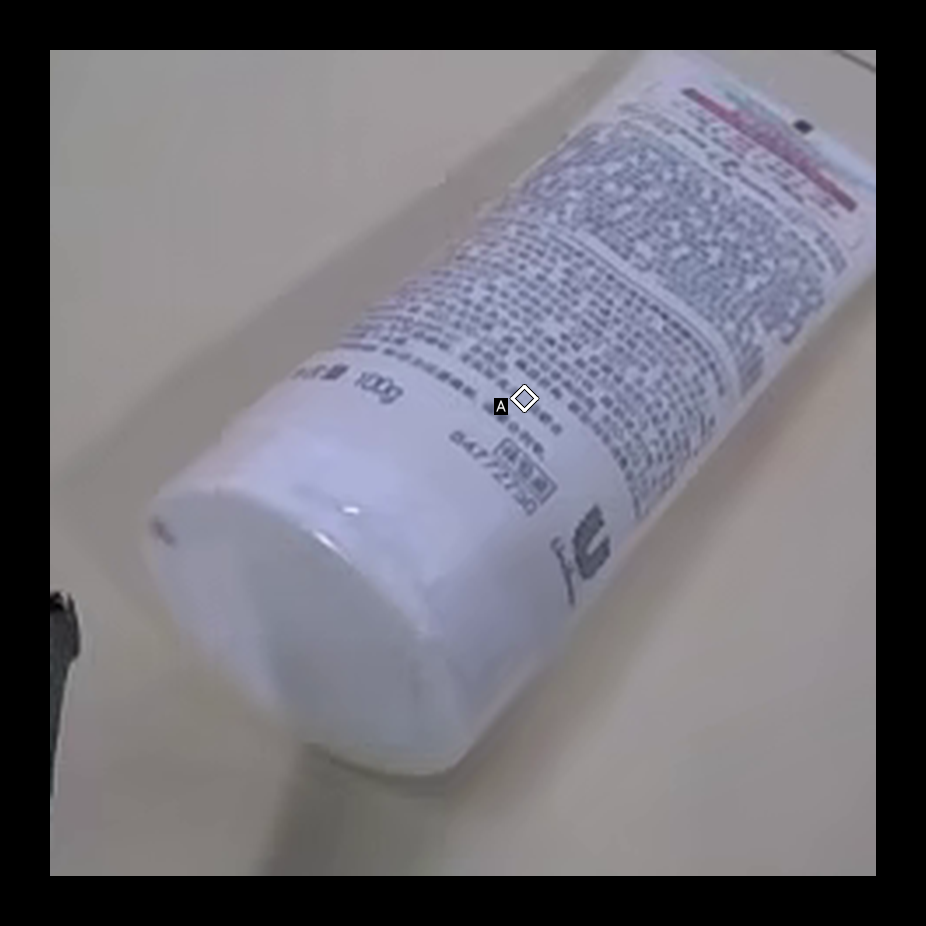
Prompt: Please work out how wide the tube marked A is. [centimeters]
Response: 3.9 cm

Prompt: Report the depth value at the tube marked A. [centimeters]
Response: 14.7 cm

